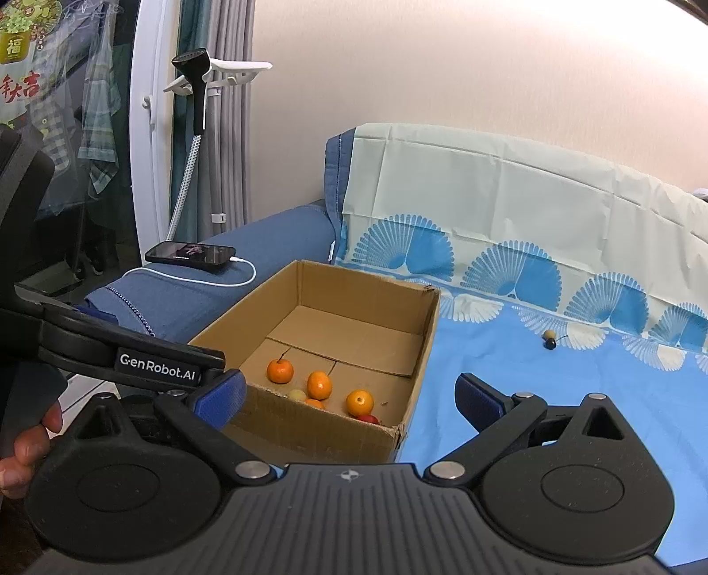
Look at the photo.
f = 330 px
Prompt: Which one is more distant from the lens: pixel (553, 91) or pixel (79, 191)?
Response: Pixel (79, 191) is more distant.

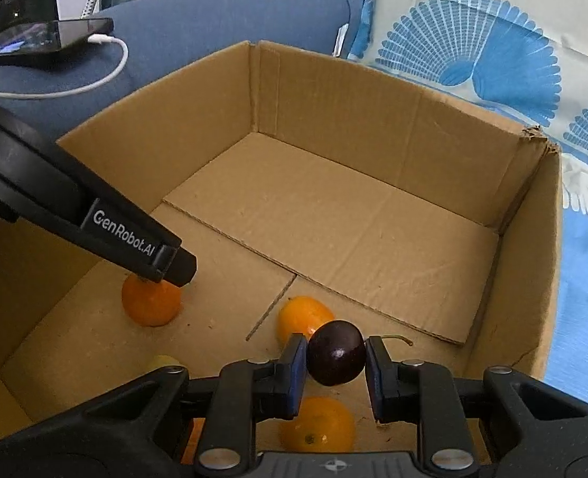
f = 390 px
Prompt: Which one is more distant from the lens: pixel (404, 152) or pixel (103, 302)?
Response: Pixel (404, 152) is more distant.

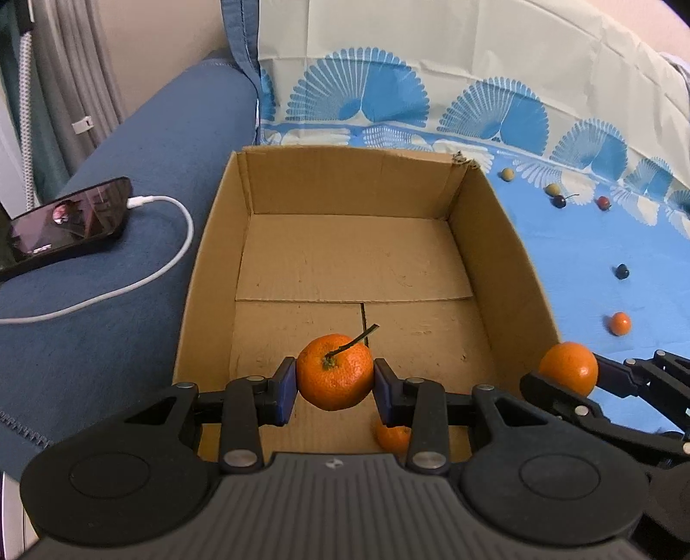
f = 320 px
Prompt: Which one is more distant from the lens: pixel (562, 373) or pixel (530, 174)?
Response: Pixel (530, 174) is more distant.

